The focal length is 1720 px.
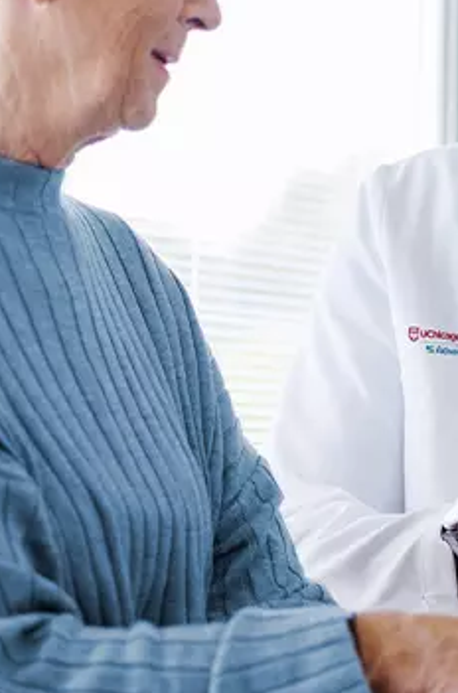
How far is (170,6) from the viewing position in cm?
125

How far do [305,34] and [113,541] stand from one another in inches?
66.0

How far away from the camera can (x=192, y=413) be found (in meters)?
1.36

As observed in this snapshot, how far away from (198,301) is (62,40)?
133cm

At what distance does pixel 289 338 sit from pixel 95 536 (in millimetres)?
1542

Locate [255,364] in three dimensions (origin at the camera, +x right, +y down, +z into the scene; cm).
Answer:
(4, 3, 261)

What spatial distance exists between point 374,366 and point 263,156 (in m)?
0.83

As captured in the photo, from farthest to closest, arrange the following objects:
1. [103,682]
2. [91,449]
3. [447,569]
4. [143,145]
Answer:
[143,145]
[447,569]
[91,449]
[103,682]

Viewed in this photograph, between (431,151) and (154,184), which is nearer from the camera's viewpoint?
(431,151)

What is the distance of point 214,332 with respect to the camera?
101 inches

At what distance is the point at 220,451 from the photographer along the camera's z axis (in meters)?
1.38

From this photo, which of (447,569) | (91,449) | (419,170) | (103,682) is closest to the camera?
(103,682)

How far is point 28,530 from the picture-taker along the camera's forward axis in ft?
3.55

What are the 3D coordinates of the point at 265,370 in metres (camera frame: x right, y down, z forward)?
(0.06, 0.04, 2.62)

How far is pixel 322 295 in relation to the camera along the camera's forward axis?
192cm

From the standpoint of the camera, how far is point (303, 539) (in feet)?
5.60

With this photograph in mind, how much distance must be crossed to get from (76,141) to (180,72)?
130cm

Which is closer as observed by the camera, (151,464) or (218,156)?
(151,464)

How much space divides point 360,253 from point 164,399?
645mm

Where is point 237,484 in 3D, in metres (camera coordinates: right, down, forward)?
(0.01, 0.11, 1.38)

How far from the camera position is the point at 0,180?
1.21 meters

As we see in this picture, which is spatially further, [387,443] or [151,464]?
[387,443]

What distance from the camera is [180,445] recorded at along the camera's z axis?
129 cm
